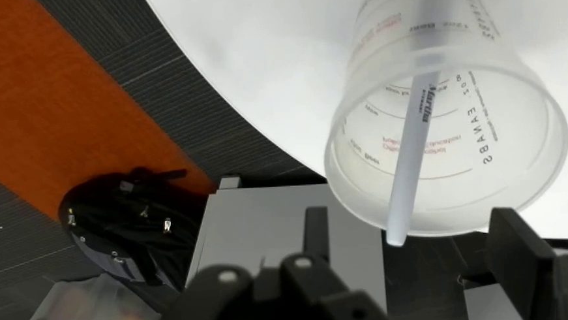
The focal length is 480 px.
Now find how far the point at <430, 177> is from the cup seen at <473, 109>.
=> It comes to 1.4 inches.
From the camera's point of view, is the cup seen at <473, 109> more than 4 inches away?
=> yes
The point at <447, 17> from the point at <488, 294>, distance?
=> I'd say 59.6 inches.
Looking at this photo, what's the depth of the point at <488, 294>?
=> The camera is 59.0 inches from the point at <488, 294>.
